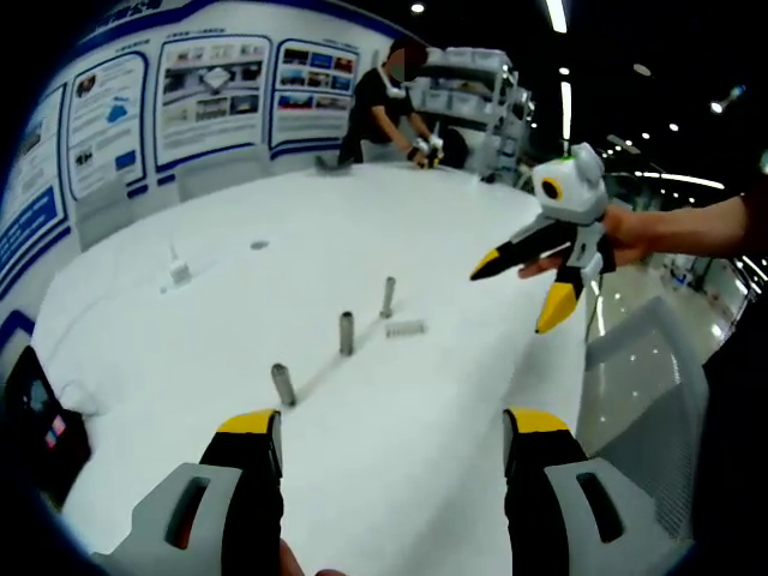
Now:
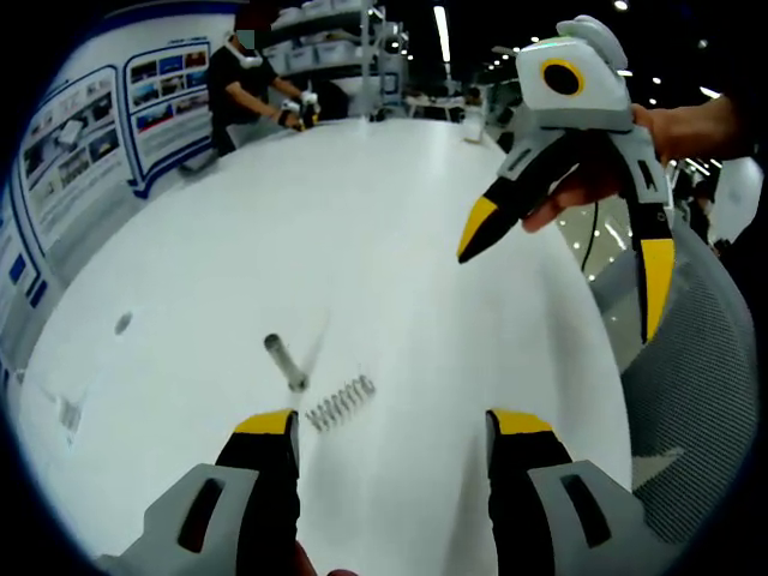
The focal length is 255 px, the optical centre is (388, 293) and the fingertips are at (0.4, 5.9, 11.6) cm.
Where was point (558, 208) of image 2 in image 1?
[541, 268]
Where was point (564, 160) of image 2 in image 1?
[555, 239]
